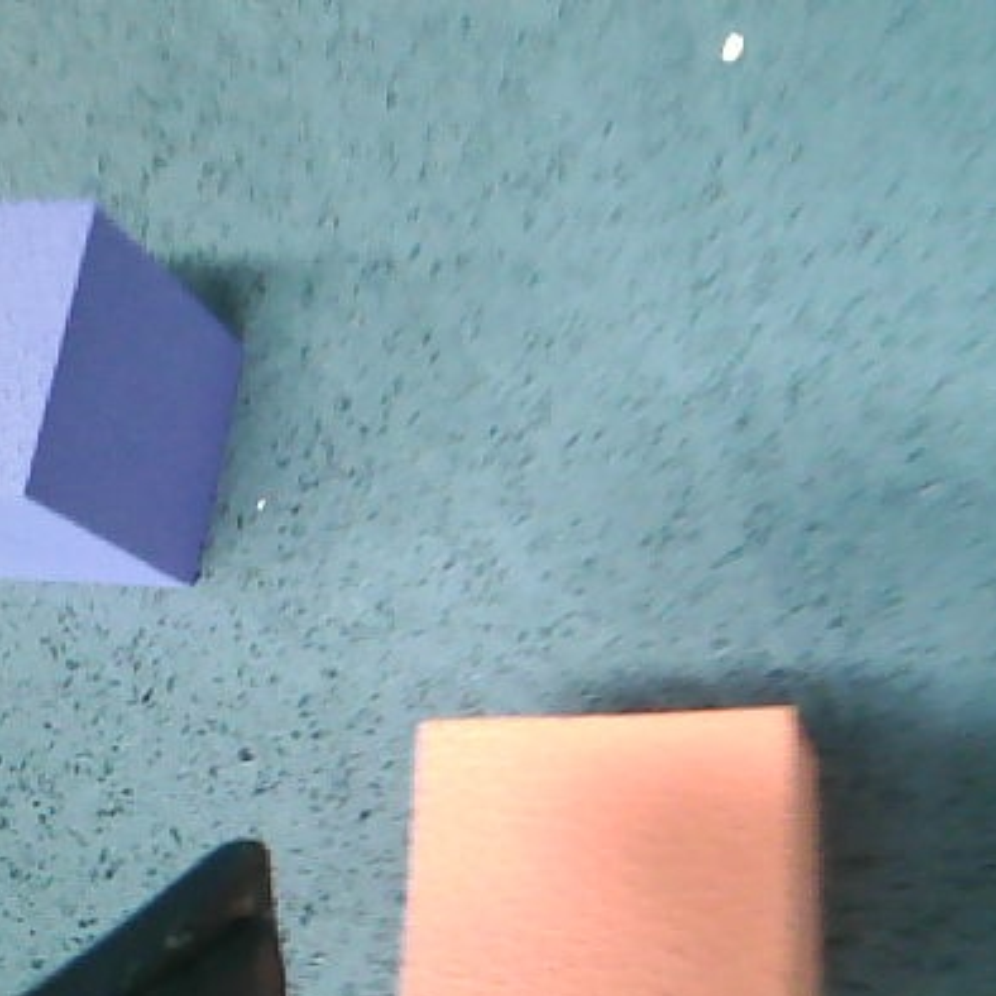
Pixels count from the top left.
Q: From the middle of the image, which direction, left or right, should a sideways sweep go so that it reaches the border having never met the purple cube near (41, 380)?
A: right
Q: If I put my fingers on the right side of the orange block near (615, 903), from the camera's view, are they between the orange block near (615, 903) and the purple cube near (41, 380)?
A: no
